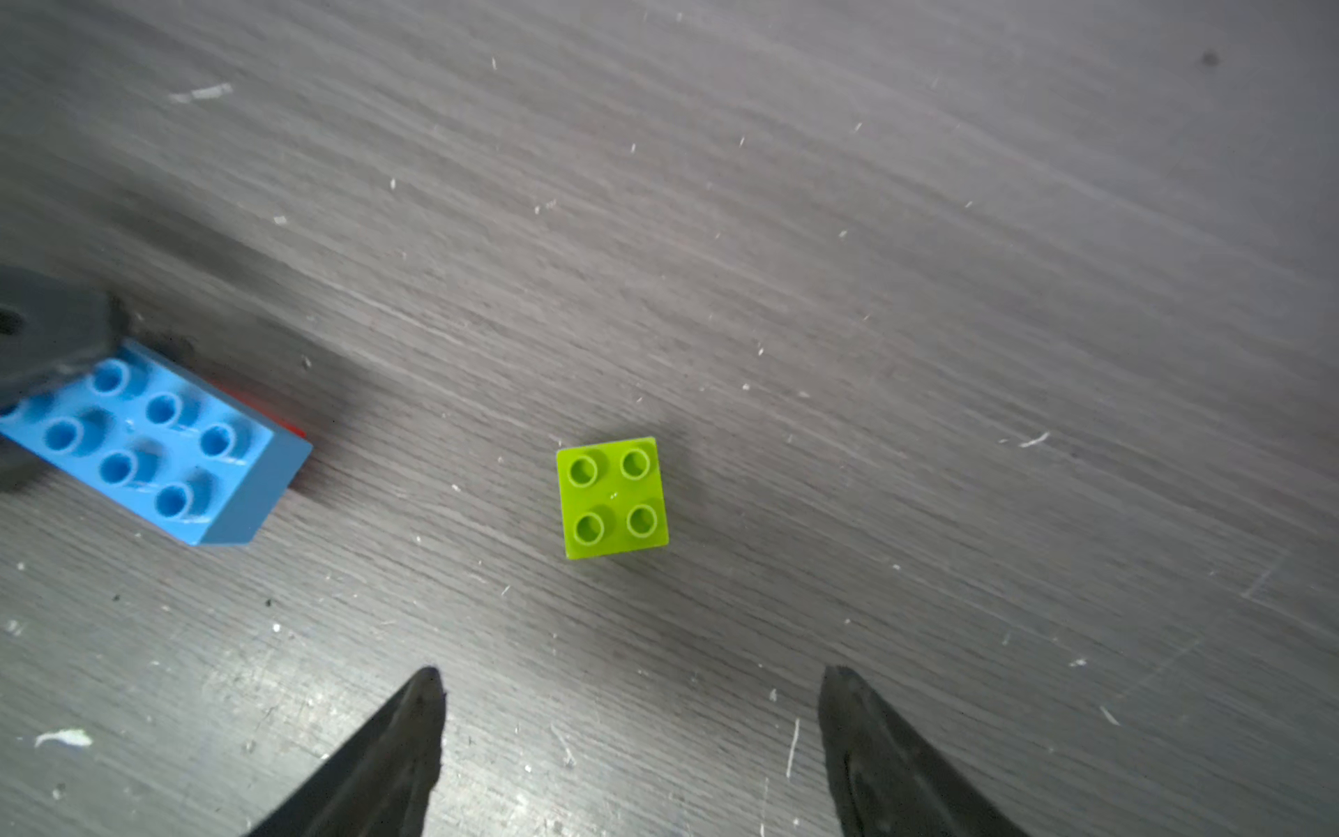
Query: What does the lime green brick at (612, 496) measure across in centimetres? No need to be exact. Tell me briefly.
Result: Probably around 3 cm.
Query: How far are the lime green brick at (612, 496) and the blue brick at (155, 441) from each other in centimetres? No need to be exact. Tell me briefly.
Result: Best guess: 12 cm.
